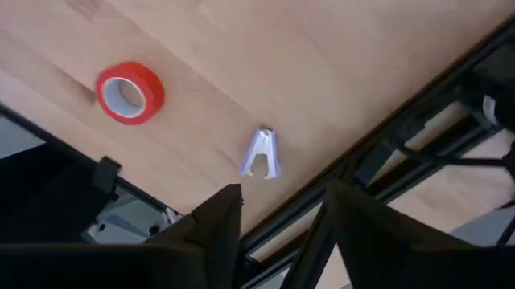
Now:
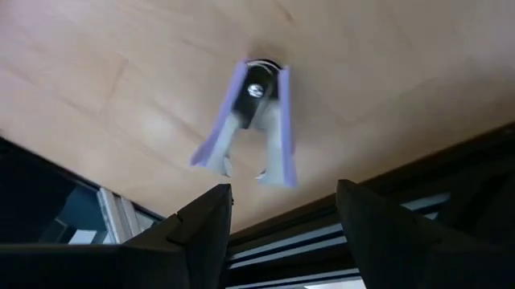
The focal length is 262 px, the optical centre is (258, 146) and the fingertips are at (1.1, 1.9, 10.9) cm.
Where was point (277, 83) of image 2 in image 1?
[270, 137]
